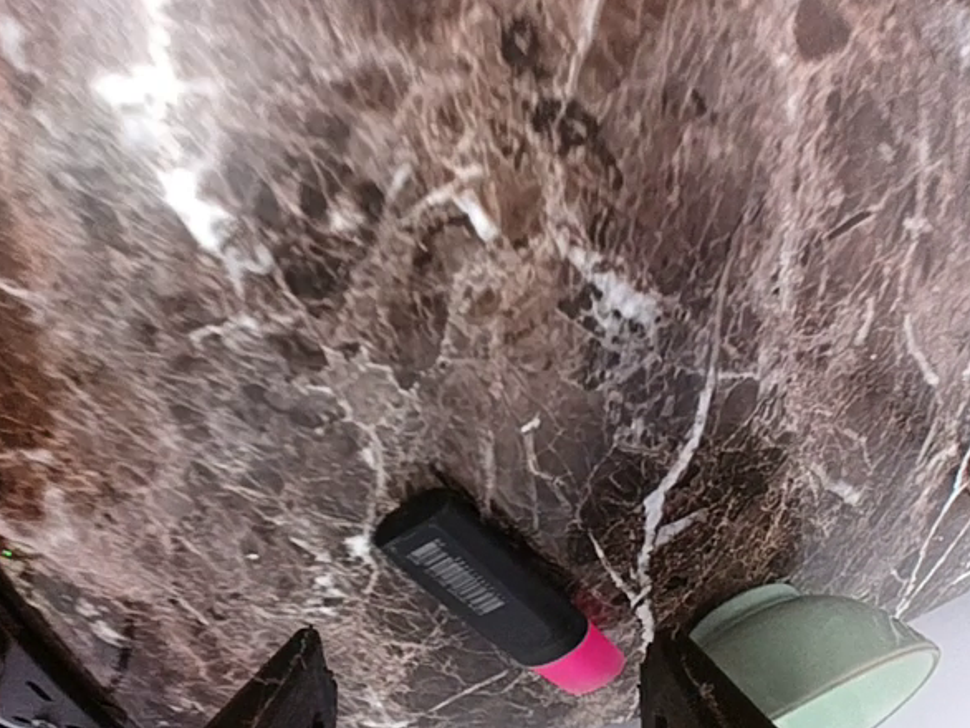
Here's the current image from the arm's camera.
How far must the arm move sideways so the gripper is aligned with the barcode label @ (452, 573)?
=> 1 centimeter left
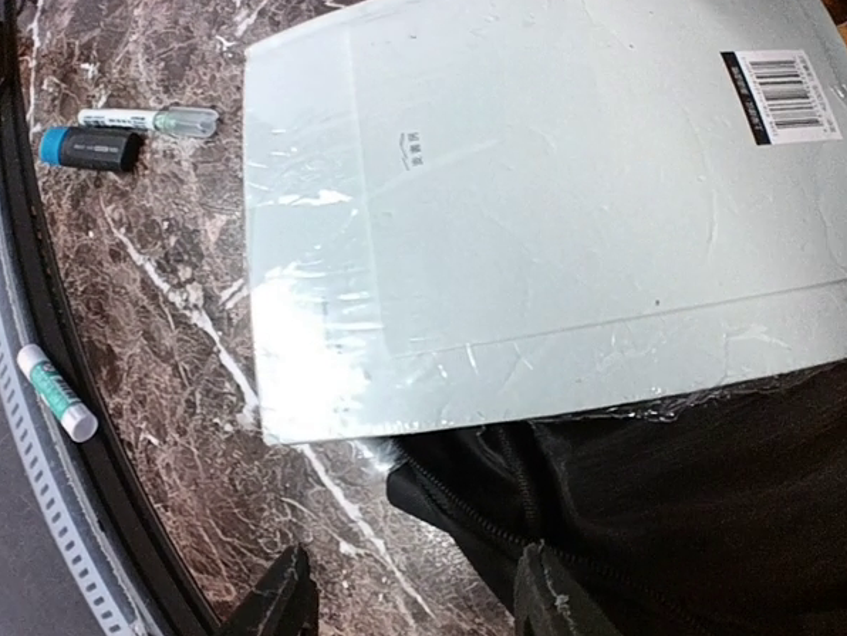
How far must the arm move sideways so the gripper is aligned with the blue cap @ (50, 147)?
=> 24 centimeters left
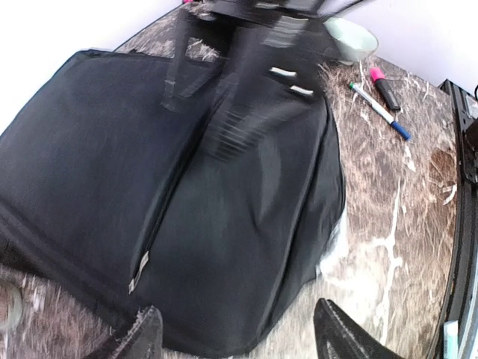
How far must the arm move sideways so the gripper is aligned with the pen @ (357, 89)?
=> 21 centimeters right
